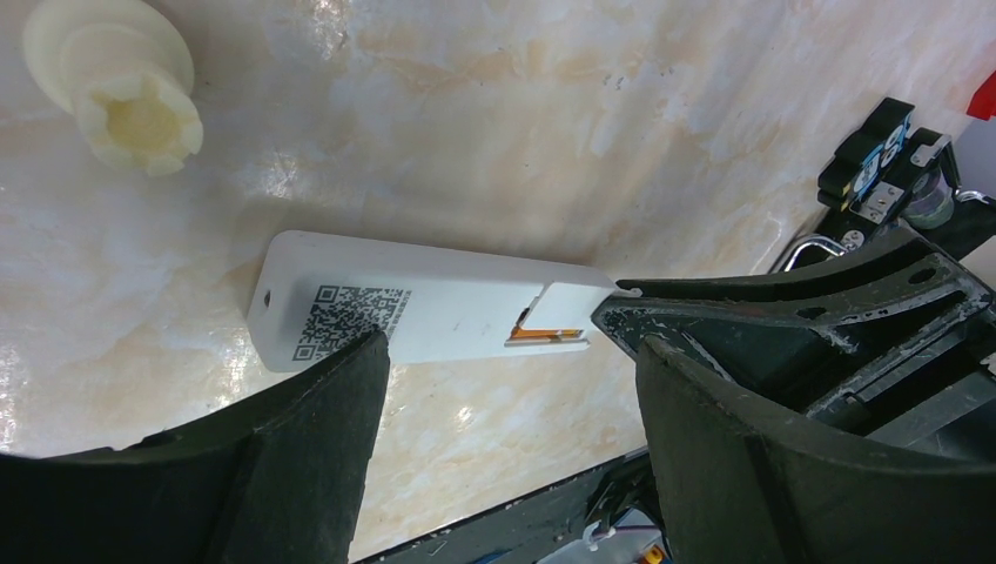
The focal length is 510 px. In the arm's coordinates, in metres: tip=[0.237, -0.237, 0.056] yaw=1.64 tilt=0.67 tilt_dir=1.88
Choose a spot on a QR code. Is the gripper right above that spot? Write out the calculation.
QR code: pixel (354, 310)
Spot straight below the gripper: (462, 304)
Gap right in the image: about -0.033 m
Gap up in the image: about 0.015 m
Image right, in the arm's axes = (cos(yaw), sin(yaw)) = (cos(1.64), sin(1.64)) = (-0.069, 0.998)
Image up, in the arm's axes = (-sin(yaw), cos(yaw)) = (-0.998, -0.069)
Move = gap right * image right + gap up * image up = -0.033 * (-0.069, 0.998) + 0.015 * (-0.998, -0.069) = (-0.013, -0.034) m
Goal = tip + move = (0.237, -0.237) + (-0.013, -0.034) = (0.224, -0.271) m
Length of the move = sqrt((-0.013)^2 + (-0.034)^2) = 0.036 m
Lined up (within 0.02 m)? 0.036 >= 0.02, so no
